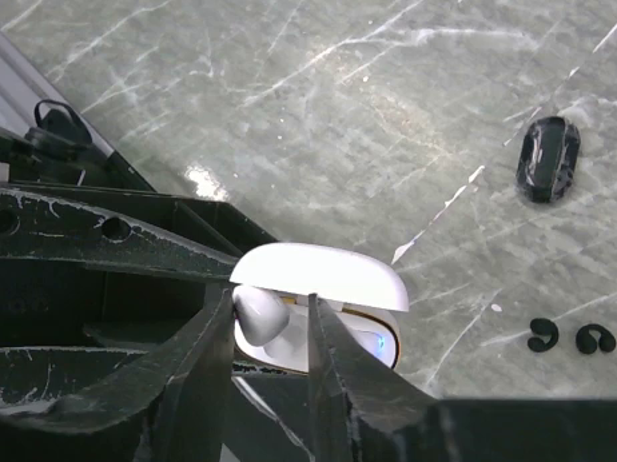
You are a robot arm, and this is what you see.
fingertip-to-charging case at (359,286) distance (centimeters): 2.6
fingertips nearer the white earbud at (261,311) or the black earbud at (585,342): white earbud
